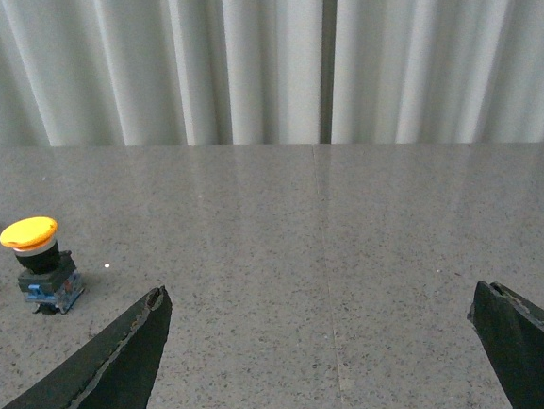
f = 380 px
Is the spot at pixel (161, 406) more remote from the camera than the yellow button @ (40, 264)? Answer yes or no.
No
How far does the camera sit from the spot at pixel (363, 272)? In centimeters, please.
About 35.8 cm
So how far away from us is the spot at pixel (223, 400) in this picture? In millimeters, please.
About 246 mm
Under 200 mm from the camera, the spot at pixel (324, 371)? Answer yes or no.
No
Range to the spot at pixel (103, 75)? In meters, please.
About 0.666 m
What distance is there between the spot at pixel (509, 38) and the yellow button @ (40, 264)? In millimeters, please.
About 735 mm
